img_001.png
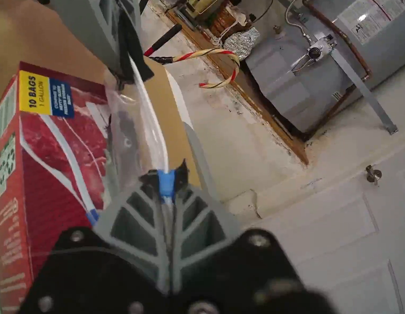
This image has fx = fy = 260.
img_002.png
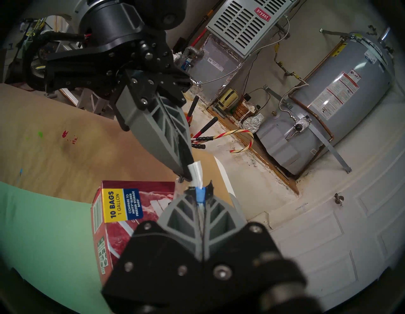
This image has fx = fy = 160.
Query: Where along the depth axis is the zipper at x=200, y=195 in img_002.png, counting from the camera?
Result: 114 mm
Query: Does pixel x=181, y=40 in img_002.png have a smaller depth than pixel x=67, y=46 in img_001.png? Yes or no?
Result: No
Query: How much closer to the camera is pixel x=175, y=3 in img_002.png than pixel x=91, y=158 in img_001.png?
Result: 49 mm
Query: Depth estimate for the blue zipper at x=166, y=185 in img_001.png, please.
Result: 115 mm
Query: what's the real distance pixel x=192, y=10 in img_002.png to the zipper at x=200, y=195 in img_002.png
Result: 1562 mm
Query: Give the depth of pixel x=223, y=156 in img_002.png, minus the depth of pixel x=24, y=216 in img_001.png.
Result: 1206 mm
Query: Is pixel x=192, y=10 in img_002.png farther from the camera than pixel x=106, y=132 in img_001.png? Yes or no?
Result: Yes
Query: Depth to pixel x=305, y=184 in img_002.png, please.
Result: 1353 mm
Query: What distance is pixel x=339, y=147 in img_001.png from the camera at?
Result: 1452 mm
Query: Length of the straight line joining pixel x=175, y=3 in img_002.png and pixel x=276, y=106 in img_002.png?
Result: 1646 mm
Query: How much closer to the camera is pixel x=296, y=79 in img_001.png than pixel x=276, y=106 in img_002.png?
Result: 209 mm
